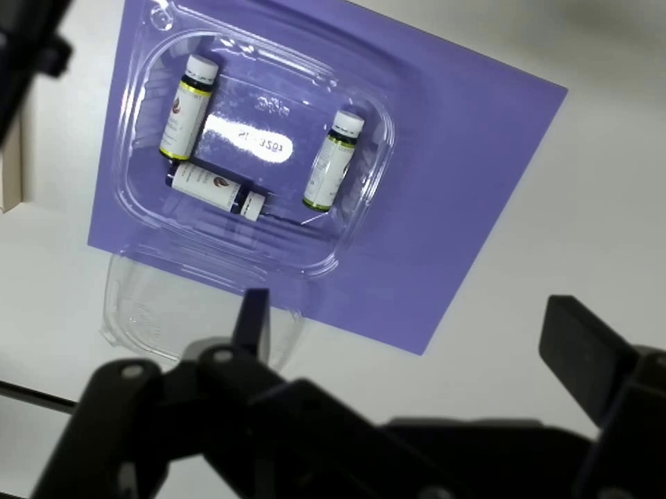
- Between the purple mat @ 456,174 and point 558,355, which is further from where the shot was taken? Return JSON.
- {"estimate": "purple mat @ 456,174"}
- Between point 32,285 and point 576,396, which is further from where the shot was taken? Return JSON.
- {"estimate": "point 32,285"}
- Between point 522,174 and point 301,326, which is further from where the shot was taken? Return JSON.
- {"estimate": "point 301,326"}
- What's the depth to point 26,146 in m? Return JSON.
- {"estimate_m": 0.414}
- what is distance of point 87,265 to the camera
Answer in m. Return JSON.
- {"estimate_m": 0.460}
